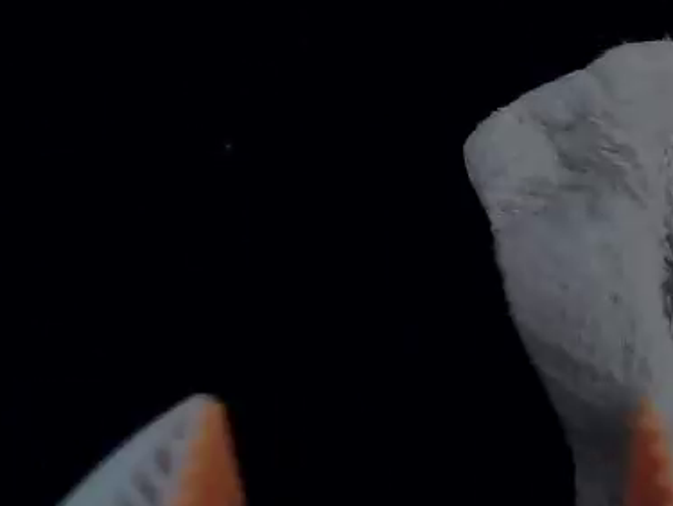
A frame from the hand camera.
How far off is the point at (x=670, y=232) from whoever took this picture? Give it in mm. Answer: 128 mm.
How far away from the viewer does the point at (x=568, y=99) sit? Give it in mm. Answer: 136 mm.
i need the depth for the point at (x=605, y=49)
Give it in mm. Answer: 139 mm.
Estimate the distance between the camera and the point at (x=550, y=379). Give it in mm. Answer: 122 mm.
